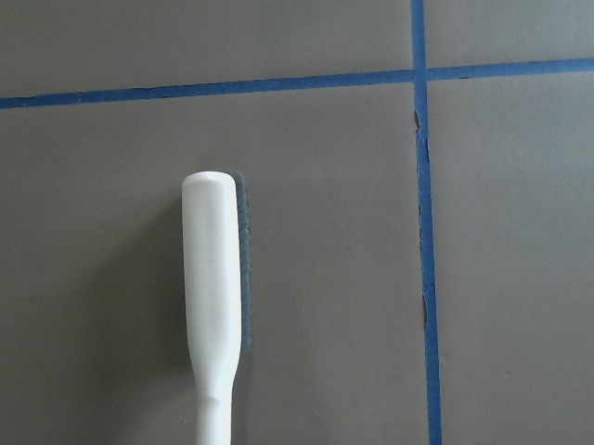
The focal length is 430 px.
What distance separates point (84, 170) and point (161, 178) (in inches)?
2.70

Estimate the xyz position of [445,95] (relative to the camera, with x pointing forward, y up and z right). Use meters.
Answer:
(0.347, 0.102, 0.120)

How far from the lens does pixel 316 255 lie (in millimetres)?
354

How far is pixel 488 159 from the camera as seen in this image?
13.55 inches

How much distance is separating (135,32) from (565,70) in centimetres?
35.6

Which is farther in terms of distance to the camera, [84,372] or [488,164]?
[84,372]

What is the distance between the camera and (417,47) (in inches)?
13.75

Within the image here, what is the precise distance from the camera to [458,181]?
34.6cm

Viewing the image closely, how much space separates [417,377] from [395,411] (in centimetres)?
3.2

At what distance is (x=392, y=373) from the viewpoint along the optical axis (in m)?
0.35

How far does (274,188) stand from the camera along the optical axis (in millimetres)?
357

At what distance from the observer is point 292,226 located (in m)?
0.36

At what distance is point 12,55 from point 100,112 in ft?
0.32

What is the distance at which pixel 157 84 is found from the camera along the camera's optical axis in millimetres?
365

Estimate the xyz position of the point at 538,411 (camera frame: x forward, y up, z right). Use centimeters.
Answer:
(33.8, -15.1, 19.0)

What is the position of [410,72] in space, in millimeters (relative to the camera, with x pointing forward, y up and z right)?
(349, 121, 92)

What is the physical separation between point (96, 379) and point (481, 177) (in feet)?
1.19

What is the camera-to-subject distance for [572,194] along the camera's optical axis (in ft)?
1.11

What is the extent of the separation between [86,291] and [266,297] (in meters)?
0.16
